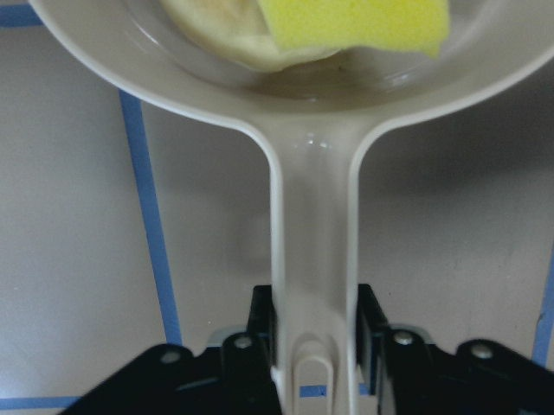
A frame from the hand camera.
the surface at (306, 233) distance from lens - 5.9 inches
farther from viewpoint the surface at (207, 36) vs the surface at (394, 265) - The surface at (394, 265)
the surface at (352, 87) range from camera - 7.3 inches
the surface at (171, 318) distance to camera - 9.9 inches
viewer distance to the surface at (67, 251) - 9.3 inches
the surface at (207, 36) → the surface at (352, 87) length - 2.7 inches
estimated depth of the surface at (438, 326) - 10.1 inches
